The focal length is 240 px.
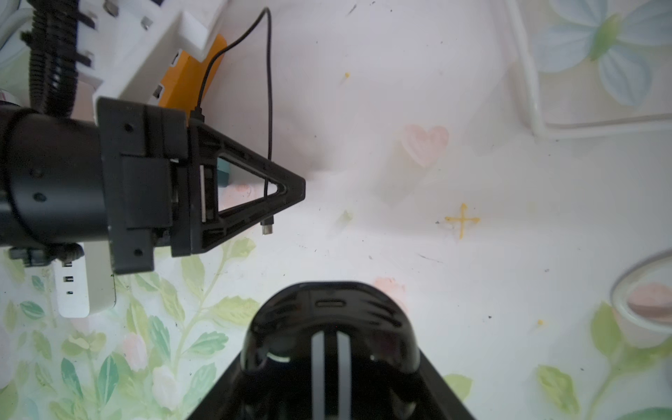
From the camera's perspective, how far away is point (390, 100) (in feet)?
0.660

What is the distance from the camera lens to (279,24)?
0.215 meters

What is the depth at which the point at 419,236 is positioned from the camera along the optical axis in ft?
0.661

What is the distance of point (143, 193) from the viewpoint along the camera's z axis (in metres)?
0.100

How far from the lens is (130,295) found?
0.845 feet

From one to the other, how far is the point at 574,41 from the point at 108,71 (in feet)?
1.001

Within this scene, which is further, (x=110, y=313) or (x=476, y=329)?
(x=110, y=313)

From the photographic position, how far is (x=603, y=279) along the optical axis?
0.590ft

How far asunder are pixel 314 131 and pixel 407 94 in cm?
8.5

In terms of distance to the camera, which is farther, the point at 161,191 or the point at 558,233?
the point at 558,233

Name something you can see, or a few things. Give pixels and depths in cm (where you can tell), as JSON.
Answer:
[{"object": "tabletop", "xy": [490, 261], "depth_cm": 19.3}, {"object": "thin black cable", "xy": [270, 90]}]

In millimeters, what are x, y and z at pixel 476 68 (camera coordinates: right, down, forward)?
(118, -113, 188)

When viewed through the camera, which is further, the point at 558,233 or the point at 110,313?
the point at 110,313

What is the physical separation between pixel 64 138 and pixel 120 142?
0.032m

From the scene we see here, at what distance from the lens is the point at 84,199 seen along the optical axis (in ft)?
0.335

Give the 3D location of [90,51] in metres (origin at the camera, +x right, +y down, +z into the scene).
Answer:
(-0.118, -0.077, 0.116)

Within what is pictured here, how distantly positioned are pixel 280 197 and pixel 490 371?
8.59 inches

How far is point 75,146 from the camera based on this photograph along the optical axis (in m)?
0.102
